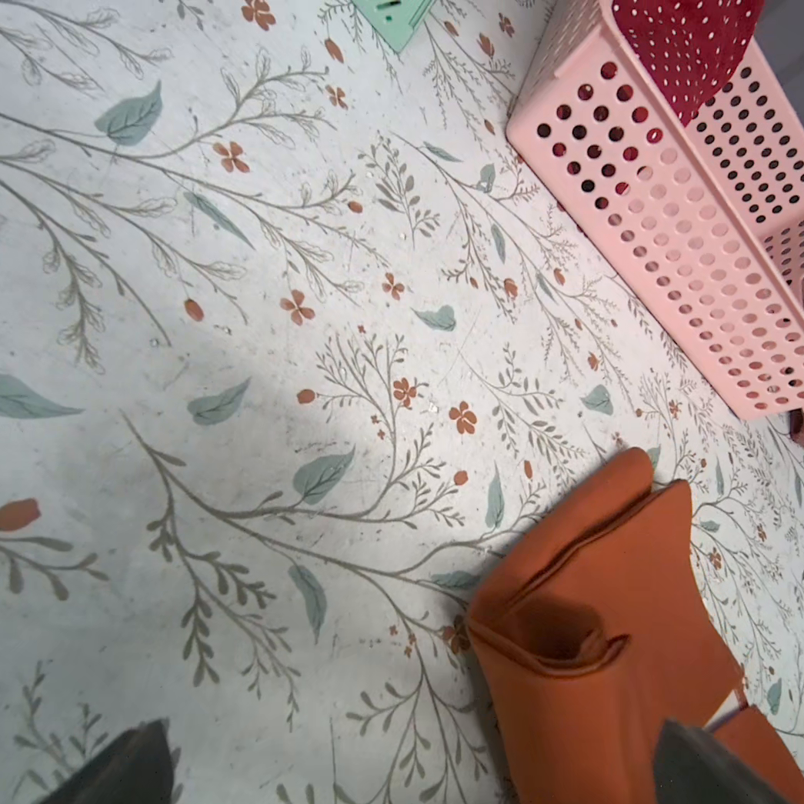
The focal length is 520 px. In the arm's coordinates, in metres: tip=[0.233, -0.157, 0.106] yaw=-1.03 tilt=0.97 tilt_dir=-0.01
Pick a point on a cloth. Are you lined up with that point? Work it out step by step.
Cloth: pixel (603, 655)
Going straight down, the gripper lands at: (229, 705)
Offset right in the image ≈ 0.126 m
Offset up in the image ≈ 0.012 m
Image right, in the arm's axes = (cos(yaw), sin(yaw)) = (cos(-1.03), sin(-1.03)) = (0.515, -0.857)
Image up, in the arm's axes = (-sin(yaw), cos(yaw)) = (0.857, 0.515)
Move = offset right · image right + offset up · image up = 0.126 · (0.515, -0.857) + 0.012 · (0.857, 0.515) = (0.075, -0.102) m
New position = tip + move = (0.233, -0.157) + (0.075, -0.102) = (0.308, -0.259) m
Distance to move = √(0.075² + (-0.102)²) = 0.127 m
Lined up (within 0.02 m)? 0.127 ≥ 0.02, so no
